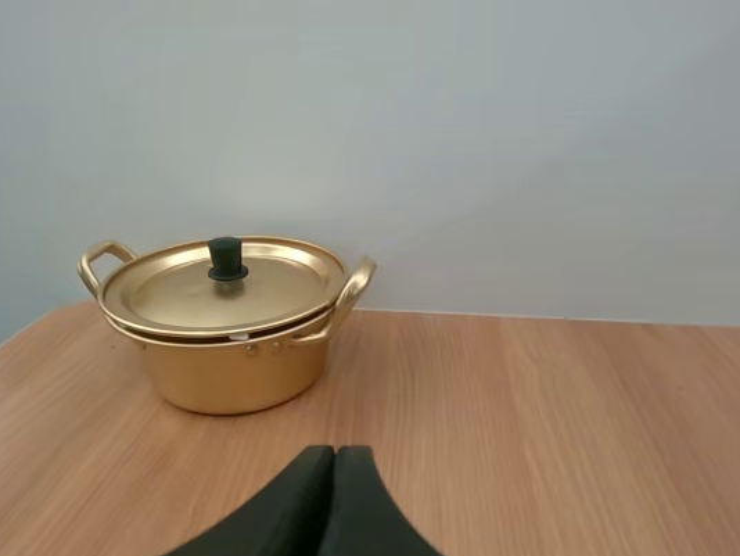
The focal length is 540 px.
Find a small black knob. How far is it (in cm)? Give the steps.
Pixel: (227, 255)
Edge pixels: (227, 237), (227, 282)
Span in pixels = 282 − 237 = 45 px
Real span ≈ 3.0 cm
Depth = focal length × real span ÷ span in pixels = 540 × 3.0 ÷ 45 = 36.0 cm
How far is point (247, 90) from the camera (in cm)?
41.4
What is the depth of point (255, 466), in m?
0.324
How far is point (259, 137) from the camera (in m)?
0.432
